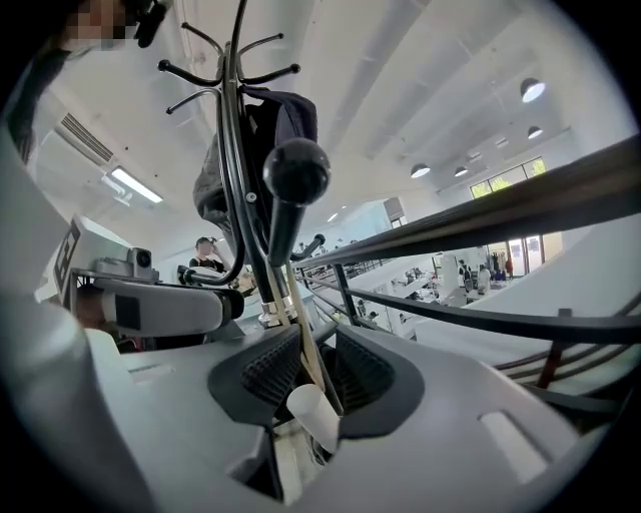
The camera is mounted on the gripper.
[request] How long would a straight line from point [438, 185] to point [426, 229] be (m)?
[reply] About 6.84 metres.
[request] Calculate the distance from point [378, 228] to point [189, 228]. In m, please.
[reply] About 5.87 metres.
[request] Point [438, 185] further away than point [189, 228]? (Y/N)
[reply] Y.
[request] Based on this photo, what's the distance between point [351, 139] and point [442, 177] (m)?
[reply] About 4.05 metres.
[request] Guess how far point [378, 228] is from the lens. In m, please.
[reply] About 5.28 metres.
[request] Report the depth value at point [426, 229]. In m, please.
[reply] About 0.27 metres.
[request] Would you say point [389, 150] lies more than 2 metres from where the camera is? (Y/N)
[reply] Y.
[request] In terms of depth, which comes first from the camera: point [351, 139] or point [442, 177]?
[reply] Point [351, 139].
